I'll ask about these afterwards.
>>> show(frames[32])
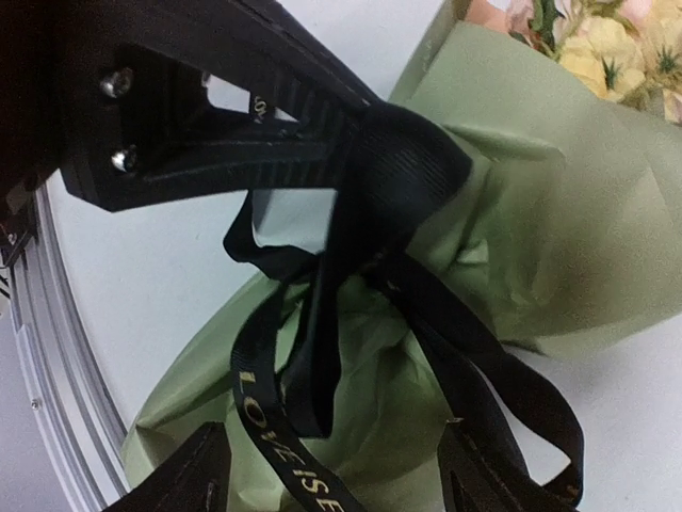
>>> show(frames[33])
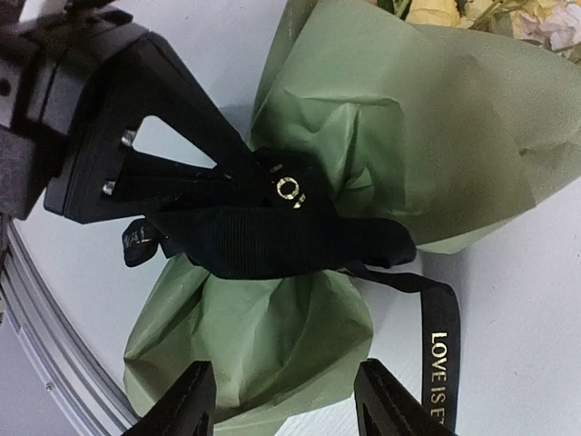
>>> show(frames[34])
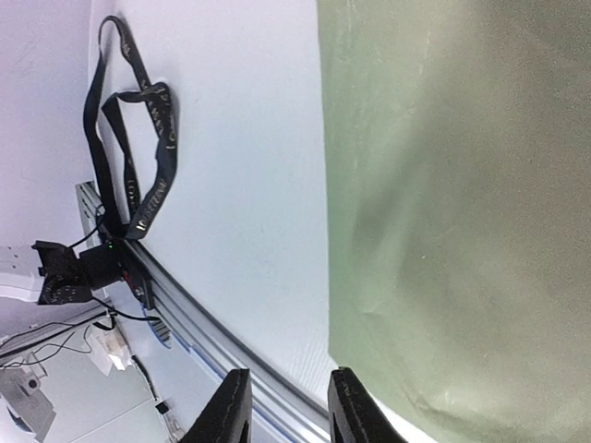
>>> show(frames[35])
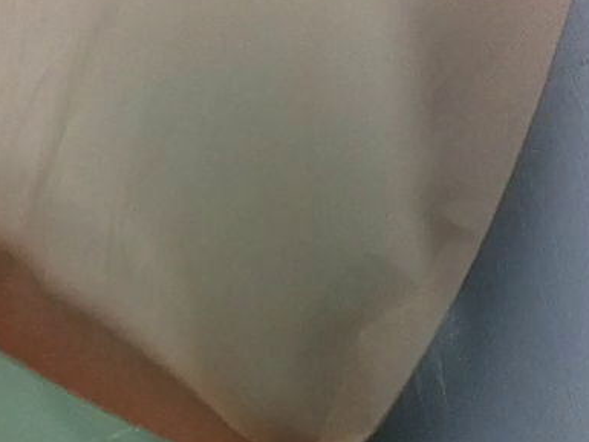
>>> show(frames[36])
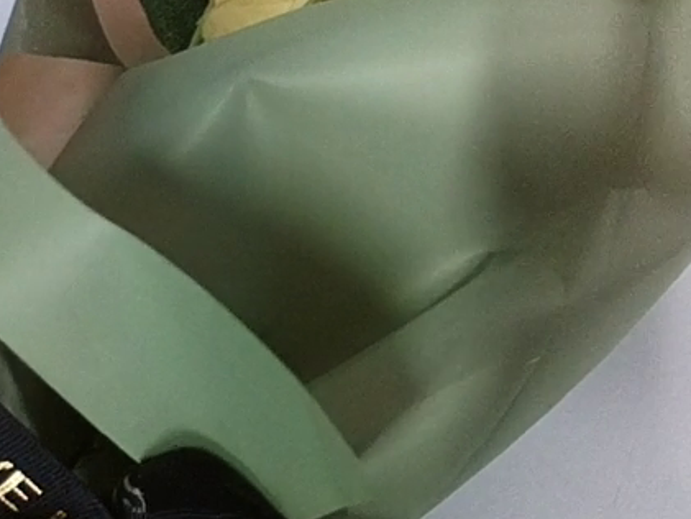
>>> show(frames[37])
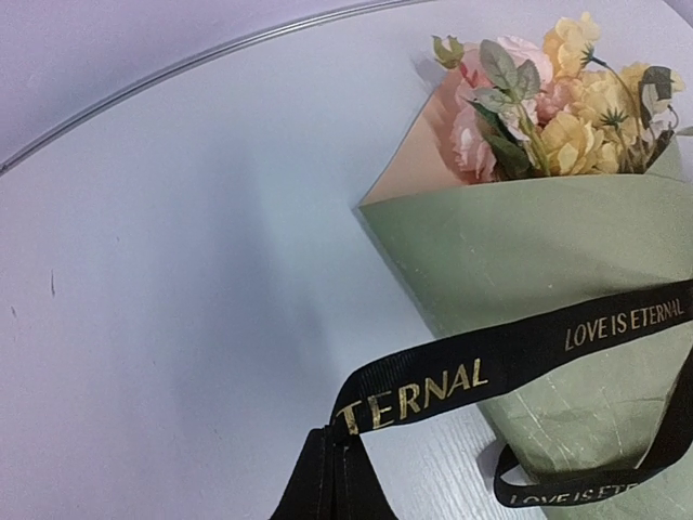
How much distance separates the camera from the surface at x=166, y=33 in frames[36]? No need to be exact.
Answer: 6in
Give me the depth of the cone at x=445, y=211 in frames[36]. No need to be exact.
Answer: 4in
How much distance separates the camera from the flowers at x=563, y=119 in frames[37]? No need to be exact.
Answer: 9in
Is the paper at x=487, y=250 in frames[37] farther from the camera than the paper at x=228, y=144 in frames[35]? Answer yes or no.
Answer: yes
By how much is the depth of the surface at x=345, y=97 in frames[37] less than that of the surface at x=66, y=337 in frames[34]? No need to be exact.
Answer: 12in
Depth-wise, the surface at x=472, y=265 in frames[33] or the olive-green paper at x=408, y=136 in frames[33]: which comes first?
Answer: the olive-green paper at x=408, y=136 in frames[33]
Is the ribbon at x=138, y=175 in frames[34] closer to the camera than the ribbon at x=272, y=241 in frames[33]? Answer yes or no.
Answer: no
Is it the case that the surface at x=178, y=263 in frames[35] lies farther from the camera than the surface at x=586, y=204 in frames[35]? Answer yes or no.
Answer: yes
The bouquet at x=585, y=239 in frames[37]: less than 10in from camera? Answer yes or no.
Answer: yes
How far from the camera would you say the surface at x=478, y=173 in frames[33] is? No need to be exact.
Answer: 4in
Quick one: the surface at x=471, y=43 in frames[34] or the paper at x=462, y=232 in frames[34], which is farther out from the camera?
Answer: the paper at x=462, y=232 in frames[34]
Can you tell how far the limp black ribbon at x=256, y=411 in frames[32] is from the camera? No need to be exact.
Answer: 4in
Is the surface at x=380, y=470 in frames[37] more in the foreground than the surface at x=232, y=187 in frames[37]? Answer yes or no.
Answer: yes
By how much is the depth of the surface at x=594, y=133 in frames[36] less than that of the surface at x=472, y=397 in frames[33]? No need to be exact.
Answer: 3in
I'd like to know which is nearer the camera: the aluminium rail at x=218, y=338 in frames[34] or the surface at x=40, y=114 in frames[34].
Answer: the aluminium rail at x=218, y=338 in frames[34]
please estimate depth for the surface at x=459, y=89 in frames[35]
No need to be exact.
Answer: 3in
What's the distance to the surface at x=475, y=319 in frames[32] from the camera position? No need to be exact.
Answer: 5in
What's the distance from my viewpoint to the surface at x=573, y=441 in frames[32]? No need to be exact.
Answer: 4in
